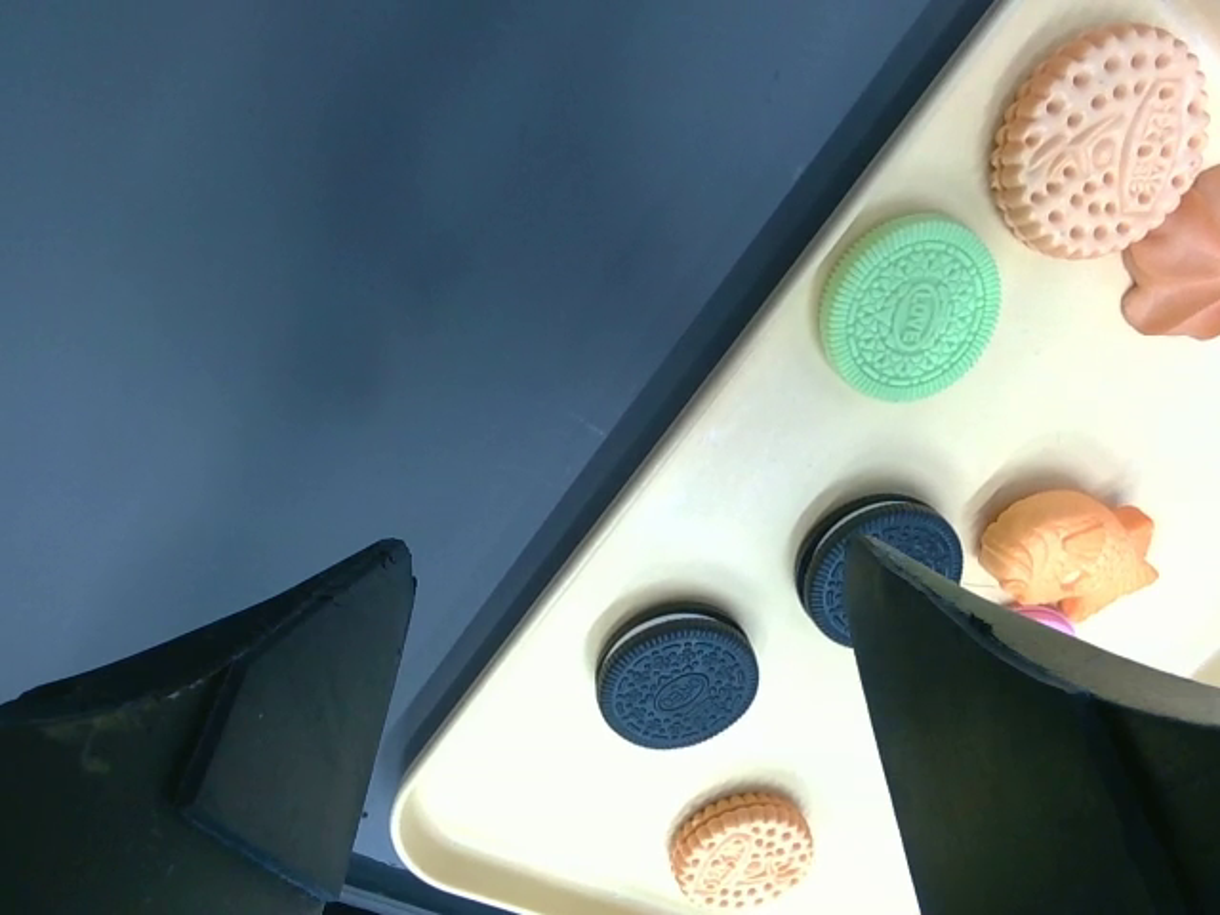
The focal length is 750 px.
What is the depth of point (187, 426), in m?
0.171
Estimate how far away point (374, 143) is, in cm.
15.2
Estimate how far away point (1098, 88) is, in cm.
15.6
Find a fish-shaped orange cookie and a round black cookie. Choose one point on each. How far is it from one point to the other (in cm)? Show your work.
Fish-shaped orange cookie: at (1057, 548), depth: about 20.0 cm
Round black cookie: at (679, 668), depth: about 20.3 cm
Offset across the image: about 10.8 cm
Depth offset = 20.3 - 20.0 = 0.3 cm
Total distance = sqrt(offset across the image^2 + depth offset^2) = sqrt(10.8^2 + 0.3^2) = 10.8 cm
